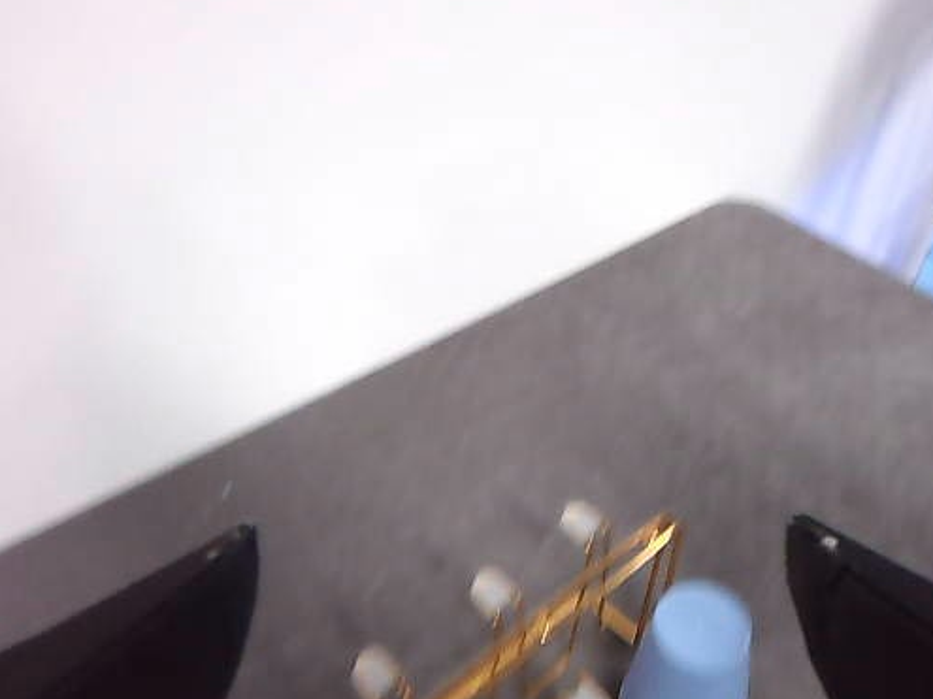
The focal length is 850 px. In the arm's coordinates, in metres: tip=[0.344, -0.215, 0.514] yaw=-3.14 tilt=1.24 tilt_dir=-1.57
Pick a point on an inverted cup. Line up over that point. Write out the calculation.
Inverted cup: at (687, 681)
Going straight down, the gripper lands: below the image
Gap right in the image ≈ 0.091 m
Gap up in the image ≈ 0.185 m
Image right, in the arm's axes = (cos(yaw), sin(yaw)) = (cos(-3.14), sin(-3.14)) = (-1.000, -0.002)
Image up, in the arm's axes = (-sin(yaw), cos(yaw)) = (0.002, -1.000)
Move = gap right × image right + gap up × image up = 0.091 × (-1.000, -0.002) + 0.185 × (0.002, -1.000) = (-0.091, -0.185) m
Goal = tip + move = (0.344, -0.215) + (-0.091, -0.185) = (0.253, -0.400) m
Distance to move = √((-0.091)² + (-0.185)²) = 0.206 m
Lined up before the move (within 0.02 m)? 0.206 ≥ 0.02, so no
